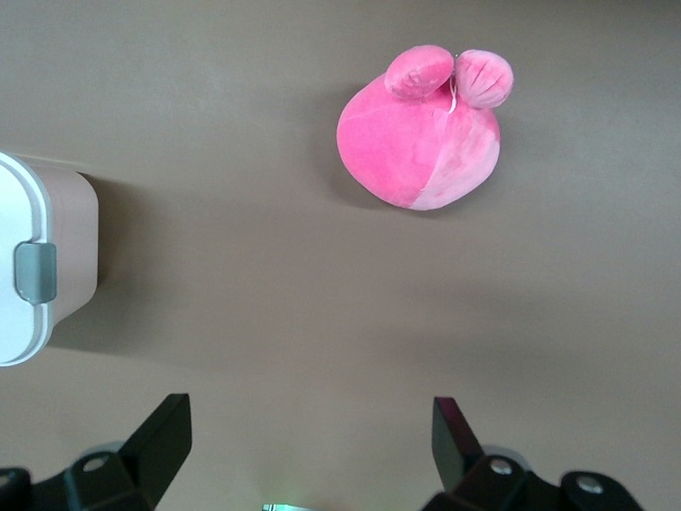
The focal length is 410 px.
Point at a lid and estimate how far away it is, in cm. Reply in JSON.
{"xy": [27, 250], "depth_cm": 42.6}
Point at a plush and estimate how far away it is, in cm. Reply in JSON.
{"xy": [417, 135], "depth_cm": 40.0}
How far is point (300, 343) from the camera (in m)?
0.605
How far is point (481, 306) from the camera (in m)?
0.588
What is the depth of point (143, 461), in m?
0.115
